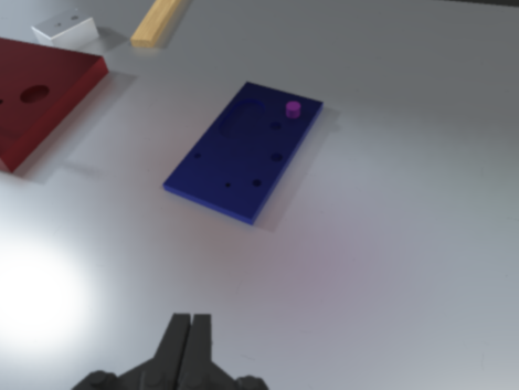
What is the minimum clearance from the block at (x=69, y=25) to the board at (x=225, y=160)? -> 9in
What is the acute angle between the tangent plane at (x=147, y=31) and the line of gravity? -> 89 deg
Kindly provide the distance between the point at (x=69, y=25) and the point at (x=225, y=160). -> 12in
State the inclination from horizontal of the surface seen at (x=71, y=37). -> 89 deg
